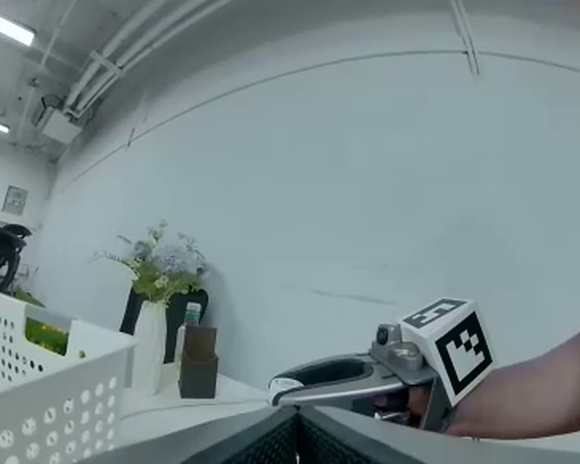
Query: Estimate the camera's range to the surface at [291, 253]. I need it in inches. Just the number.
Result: 36.3
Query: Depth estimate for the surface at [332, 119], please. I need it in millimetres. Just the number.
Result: 1025
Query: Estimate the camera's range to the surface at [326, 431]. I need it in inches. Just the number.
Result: 2.7
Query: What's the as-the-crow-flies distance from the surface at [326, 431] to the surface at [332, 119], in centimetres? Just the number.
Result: 112.0
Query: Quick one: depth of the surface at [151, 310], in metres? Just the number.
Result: 0.454
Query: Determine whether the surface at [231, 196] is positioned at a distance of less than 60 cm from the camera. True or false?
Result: False.
